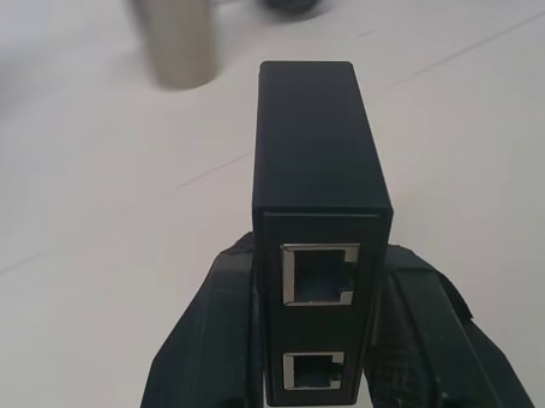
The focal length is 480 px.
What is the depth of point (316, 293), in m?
0.08
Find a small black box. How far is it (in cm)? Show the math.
Position in the image: (315, 221)
Endpoints: (253, 233), (389, 233)
Span in pixels = 389 − 253 = 136 px
Real span ≈ 2.0 cm
Depth = focal length × real span / span in pixels = 480 × 2.0 / 136 = 7.1 cm
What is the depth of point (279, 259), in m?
0.07
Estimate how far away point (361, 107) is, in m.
0.09
